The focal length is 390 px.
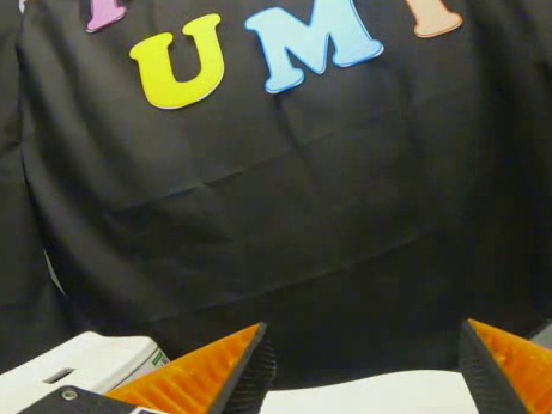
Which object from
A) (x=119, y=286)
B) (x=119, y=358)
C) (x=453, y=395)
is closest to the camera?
(x=453, y=395)

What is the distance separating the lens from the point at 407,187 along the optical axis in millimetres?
1005

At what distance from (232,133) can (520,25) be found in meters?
0.92

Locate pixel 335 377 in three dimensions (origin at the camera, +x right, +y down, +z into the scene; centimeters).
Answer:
(14.4, 58.0, 105.2)

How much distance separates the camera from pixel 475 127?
97.2 centimetres

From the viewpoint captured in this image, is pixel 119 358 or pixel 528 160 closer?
pixel 119 358

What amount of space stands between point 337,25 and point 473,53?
16.66 inches

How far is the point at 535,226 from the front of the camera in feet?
3.25

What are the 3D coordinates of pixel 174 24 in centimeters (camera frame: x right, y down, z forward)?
(-36.2, -64.6, 111.3)

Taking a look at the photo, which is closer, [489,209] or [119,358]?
[119,358]

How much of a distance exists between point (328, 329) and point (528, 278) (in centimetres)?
62.7

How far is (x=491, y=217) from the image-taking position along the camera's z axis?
3.252 feet

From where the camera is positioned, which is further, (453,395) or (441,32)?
(441,32)

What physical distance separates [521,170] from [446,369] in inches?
29.02

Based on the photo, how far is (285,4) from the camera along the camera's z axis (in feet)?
3.42

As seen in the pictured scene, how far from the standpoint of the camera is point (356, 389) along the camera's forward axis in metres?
0.48

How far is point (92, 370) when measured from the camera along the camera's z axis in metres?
0.47

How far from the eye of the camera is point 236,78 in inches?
42.12

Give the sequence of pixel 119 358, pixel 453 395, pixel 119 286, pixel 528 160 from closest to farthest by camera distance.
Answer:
pixel 453 395 < pixel 119 358 < pixel 528 160 < pixel 119 286

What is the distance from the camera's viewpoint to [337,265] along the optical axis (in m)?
1.03

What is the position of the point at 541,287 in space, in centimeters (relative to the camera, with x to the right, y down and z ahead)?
(80.1, 32.0, 99.9)

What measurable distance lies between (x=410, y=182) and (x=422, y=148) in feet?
0.36

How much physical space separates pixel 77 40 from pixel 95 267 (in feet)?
2.82
